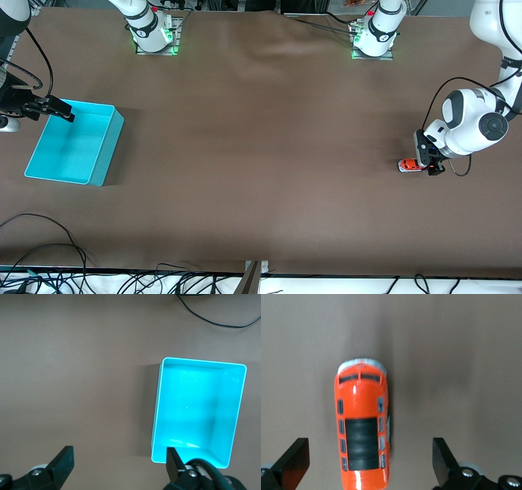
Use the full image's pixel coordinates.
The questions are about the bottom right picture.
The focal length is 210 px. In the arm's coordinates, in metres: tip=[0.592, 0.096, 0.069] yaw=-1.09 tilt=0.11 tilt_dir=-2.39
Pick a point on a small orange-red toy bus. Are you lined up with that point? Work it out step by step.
Small orange-red toy bus: at (362, 425)
Going straight down, the gripper lands at: (372, 422)
Offset right in the picture ≈ -0.009 m
Offset up in the picture ≈ -0.001 m
Picture right, in the arm's axes = (cos(yaw), sin(yaw)) = (cos(-1.09), sin(-1.09)) = (0.462, -0.887)
Picture up, in the arm's axes = (-sin(yaw), cos(yaw)) = (0.887, 0.462)
Move = offset right × picture right + offset up × picture up = -0.009 × (0.462, -0.887) + (-0.001) × (0.887, 0.462) = (-0.005, 0.008) m
Target = tip + move = (0.592, 0.096) + (-0.005, 0.008) = (0.587, 0.104) m
Distance to move = √((-0.005)² + 0.008²) = 0.009 m
Lined up (within 0.02 m)? 0.009 < 0.02, so yes
